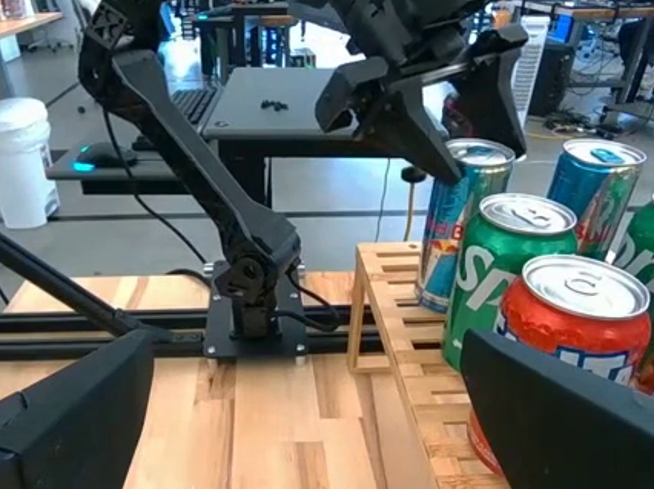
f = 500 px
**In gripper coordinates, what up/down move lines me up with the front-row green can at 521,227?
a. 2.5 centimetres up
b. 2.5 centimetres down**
b

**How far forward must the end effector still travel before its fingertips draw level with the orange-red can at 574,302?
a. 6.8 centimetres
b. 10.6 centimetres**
b

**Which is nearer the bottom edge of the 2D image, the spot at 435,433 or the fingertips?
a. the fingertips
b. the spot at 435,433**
b

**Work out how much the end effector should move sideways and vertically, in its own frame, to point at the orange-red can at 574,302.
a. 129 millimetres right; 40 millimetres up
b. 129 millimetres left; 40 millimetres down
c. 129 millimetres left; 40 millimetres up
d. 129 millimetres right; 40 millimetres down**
d

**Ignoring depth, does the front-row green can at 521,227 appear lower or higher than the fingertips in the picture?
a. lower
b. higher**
b

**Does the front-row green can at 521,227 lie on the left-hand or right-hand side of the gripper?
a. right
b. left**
a

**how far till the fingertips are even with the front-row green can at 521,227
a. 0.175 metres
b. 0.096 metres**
a

